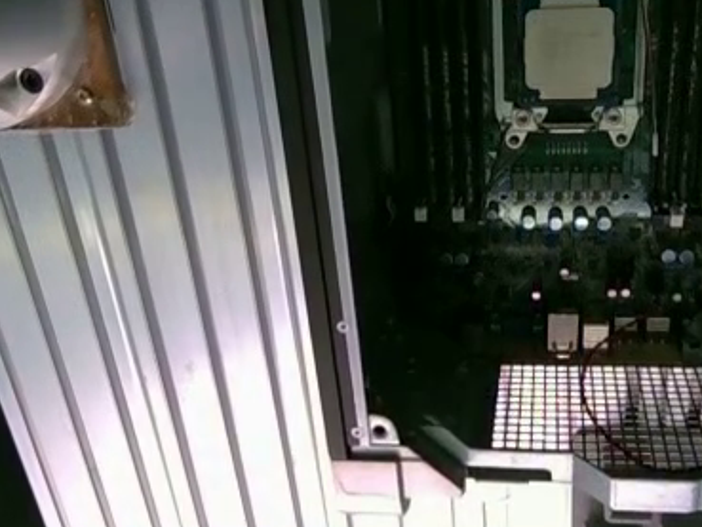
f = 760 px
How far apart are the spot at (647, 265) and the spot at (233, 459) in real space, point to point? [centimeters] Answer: 32.7 cm
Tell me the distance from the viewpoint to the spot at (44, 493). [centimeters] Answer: 61.8 cm
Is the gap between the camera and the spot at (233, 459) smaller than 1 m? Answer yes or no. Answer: Yes
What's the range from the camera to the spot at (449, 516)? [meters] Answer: 0.536 m
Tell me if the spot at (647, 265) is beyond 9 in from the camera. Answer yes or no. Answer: Yes
